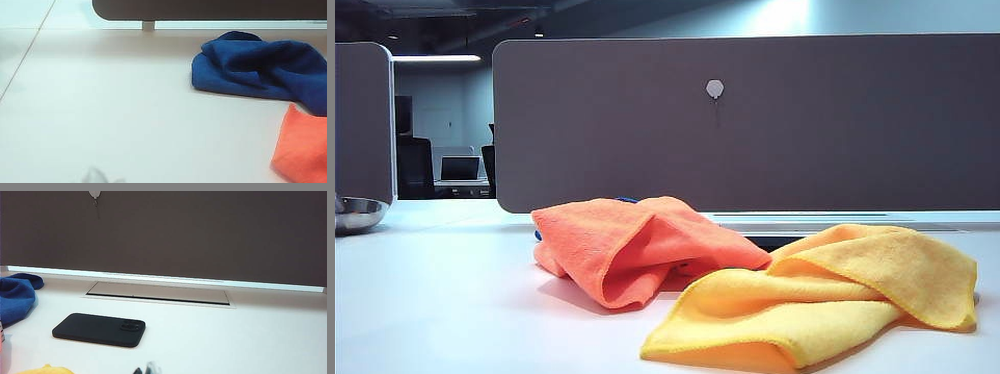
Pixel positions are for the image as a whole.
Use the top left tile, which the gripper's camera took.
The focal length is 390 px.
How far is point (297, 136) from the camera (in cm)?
40.7
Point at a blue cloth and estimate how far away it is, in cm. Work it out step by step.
Position in the image: (269, 71)
Edge pixels: (273, 99), (286, 40)
Apparent size = √((286 - 273)² + (99 - 40)²) = 60 px
Real size ≈ 7.9 cm
Depth = focal length × real size / apparent size = 390 × 7.9 / 60 = 51.4 cm
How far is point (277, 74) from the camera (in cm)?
49.5
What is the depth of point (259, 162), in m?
0.378
